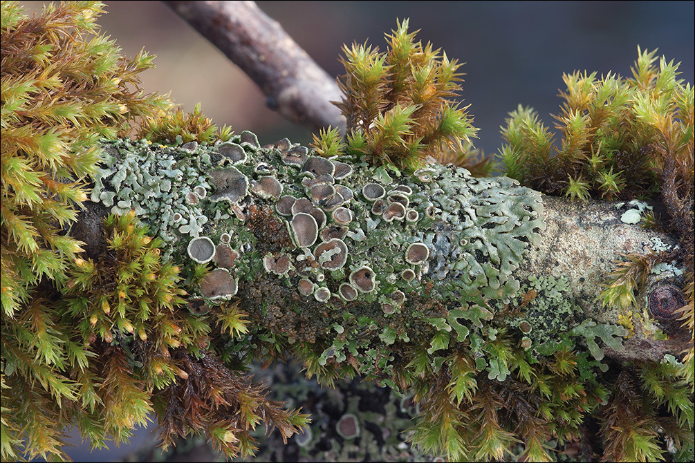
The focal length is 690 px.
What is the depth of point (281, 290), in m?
0.050
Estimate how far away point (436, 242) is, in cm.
5.0
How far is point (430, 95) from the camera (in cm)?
5.4
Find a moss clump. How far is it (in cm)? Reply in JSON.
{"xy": [402, 101], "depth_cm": 5.6}
